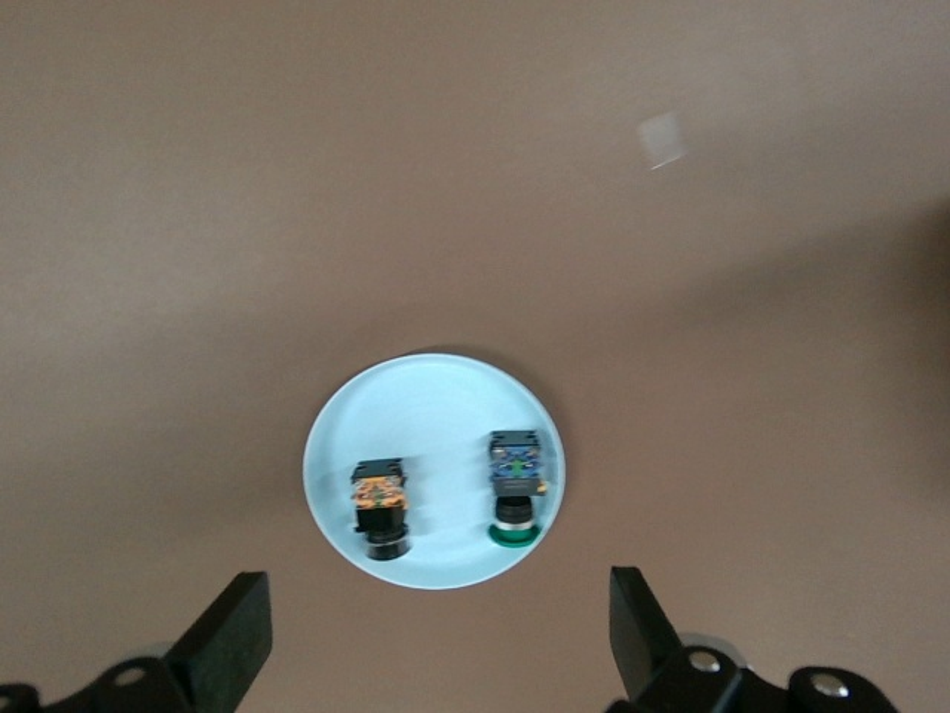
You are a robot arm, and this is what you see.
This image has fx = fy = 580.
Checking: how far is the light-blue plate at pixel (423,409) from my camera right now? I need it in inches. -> 16.3in
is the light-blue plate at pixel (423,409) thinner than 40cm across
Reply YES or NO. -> YES
